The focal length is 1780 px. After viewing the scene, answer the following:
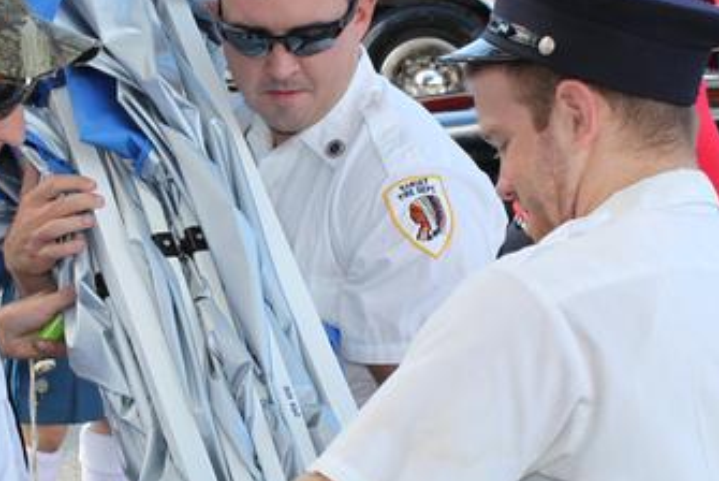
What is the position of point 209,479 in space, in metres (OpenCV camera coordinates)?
(-0.21, 0.33, 2.47)

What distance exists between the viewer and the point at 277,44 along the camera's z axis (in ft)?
10.0

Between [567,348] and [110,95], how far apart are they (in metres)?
1.13

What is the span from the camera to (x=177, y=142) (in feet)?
8.88

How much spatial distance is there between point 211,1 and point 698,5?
3.75ft

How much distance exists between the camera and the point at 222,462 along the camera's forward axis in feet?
8.28

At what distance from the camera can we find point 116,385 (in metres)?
2.58

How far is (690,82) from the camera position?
2.07 m

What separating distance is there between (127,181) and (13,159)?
0.80ft

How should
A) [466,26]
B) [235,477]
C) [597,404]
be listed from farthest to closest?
1. [466,26]
2. [235,477]
3. [597,404]

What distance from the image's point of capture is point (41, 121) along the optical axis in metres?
2.76

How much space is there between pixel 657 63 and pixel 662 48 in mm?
17

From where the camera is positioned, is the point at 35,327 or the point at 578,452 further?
the point at 35,327

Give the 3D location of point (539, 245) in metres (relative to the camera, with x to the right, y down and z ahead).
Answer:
(0.20, 0.01, 1.96)

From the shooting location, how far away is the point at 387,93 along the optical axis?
10.7ft

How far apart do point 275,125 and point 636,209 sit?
129 cm

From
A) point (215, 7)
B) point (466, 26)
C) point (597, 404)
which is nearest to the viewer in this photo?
point (597, 404)

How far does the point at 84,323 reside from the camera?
2595 millimetres

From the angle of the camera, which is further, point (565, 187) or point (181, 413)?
point (181, 413)

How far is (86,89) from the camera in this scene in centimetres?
272

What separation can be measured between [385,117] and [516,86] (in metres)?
1.05

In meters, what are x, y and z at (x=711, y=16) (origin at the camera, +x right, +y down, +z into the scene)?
(0.40, -0.25, 2.05)
